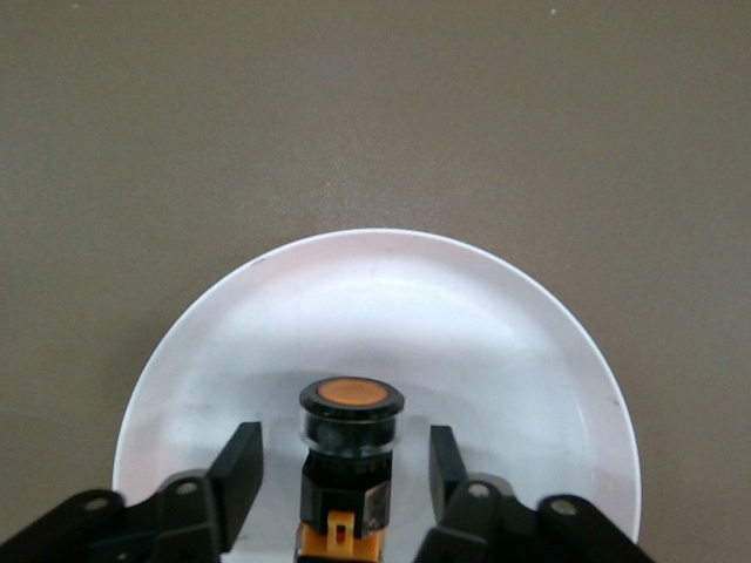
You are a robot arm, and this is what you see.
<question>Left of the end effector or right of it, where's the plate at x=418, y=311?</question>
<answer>Right.</answer>
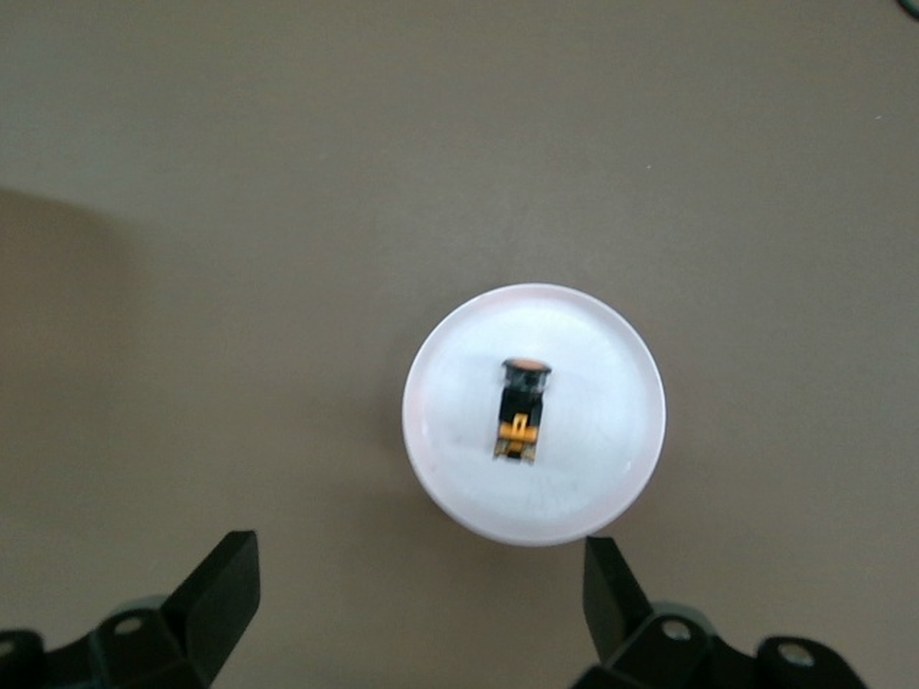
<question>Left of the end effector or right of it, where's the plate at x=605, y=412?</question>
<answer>Right.</answer>
